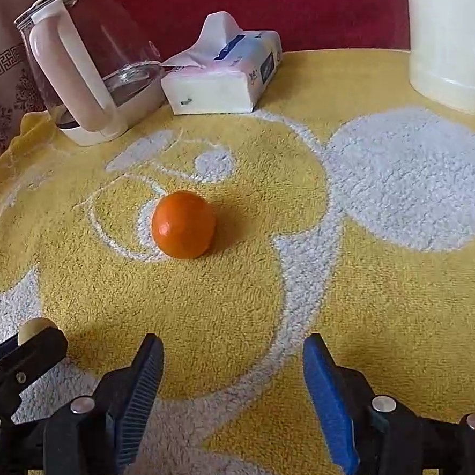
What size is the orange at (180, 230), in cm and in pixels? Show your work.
Actual size ≈ 3.9 cm
Endpoints: (172, 257), (193, 193)
Size in the image = √((193 − 172)² + (257 − 193)²) = 67 px
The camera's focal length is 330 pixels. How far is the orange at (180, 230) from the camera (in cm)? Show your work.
Distance = focal length × actual size ÷ size in the image = 330 × 3.9 ÷ 67 = 19.2 cm
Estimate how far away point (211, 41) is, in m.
0.31
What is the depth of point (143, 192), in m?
0.24
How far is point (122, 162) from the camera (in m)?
0.29
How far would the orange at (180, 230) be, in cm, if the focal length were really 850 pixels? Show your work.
Distance = focal length × actual size ÷ size in the image = 850 × 3.9 ÷ 67 = 49.5 cm
